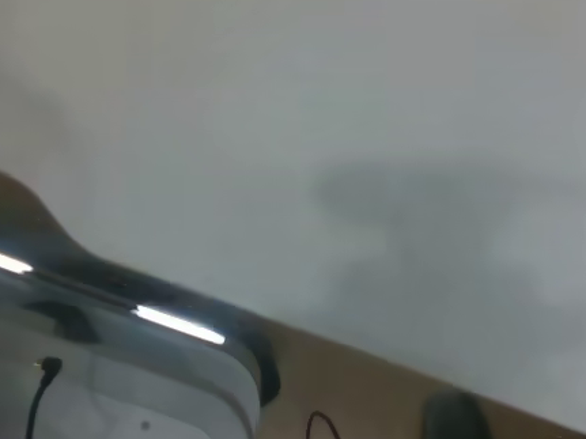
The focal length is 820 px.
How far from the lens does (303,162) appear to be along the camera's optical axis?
1.415ft

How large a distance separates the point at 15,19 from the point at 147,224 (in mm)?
123

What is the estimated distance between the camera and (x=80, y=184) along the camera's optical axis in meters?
0.43

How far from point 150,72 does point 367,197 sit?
129 millimetres

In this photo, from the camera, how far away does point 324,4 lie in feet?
1.40

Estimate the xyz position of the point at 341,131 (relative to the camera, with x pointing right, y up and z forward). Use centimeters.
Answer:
(2.5, 4.6, 43.0)

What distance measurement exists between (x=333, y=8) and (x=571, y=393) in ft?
0.78

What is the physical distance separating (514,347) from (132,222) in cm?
21.2

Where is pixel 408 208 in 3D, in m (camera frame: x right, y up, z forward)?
(0.060, 0.006, 0.432)

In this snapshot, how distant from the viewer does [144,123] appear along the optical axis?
43.1 centimetres

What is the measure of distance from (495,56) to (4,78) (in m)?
0.25

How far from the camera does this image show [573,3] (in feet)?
1.39

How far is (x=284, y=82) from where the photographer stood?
16.88 inches

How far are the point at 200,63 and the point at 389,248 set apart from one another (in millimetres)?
137

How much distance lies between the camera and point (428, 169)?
431mm

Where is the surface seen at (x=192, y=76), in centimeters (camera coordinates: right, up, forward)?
(-5.2, 7.3, 42.9)

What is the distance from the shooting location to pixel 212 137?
43.1 cm

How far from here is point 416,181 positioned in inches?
16.98
